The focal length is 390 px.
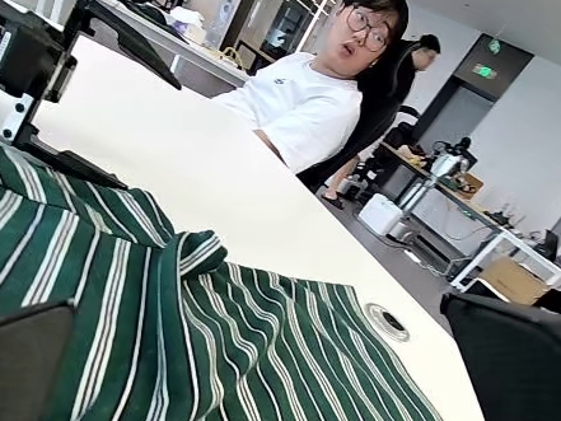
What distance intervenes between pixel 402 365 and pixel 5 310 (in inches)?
13.59

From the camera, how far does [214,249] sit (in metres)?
0.312

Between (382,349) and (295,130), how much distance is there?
743mm

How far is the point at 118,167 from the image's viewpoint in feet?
1.314

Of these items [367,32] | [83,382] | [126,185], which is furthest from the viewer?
[367,32]

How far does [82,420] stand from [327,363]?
8.00 inches

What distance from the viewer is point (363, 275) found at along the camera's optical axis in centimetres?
53.2

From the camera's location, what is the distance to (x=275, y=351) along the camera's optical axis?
0.281 m

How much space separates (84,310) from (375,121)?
101.8cm

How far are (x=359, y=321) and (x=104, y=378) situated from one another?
0.955 ft

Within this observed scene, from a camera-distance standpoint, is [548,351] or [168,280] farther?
[168,280]

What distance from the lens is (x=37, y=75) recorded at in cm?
29.9

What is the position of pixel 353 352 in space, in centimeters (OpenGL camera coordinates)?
(6.8, -13.3, -34.9)

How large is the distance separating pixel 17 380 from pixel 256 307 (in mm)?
254

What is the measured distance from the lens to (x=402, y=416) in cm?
30.8

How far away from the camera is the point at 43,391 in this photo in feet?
0.236

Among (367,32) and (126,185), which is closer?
(126,185)

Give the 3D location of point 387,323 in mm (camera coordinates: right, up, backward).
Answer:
(127, -135, -449)

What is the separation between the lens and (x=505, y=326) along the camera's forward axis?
2.84 inches

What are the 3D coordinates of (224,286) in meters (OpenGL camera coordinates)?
(-0.046, -0.063, -0.313)

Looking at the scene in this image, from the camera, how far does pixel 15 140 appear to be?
304mm

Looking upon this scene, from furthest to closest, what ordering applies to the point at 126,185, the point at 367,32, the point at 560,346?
the point at 367,32
the point at 126,185
the point at 560,346

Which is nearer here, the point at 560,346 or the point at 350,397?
the point at 560,346
